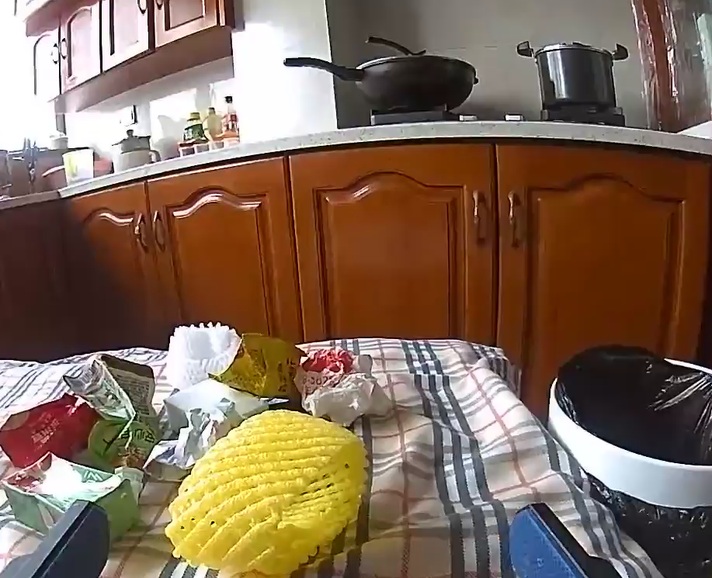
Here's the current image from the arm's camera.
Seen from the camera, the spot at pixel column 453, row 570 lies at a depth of 7.8 inches.
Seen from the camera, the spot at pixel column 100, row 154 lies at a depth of 71.9 inches.
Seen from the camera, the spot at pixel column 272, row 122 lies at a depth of 54.0 inches.
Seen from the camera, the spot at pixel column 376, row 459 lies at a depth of 12.1 inches.
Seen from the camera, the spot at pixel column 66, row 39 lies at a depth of 61.4 inches.
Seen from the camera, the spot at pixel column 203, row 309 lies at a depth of 48.8 inches.
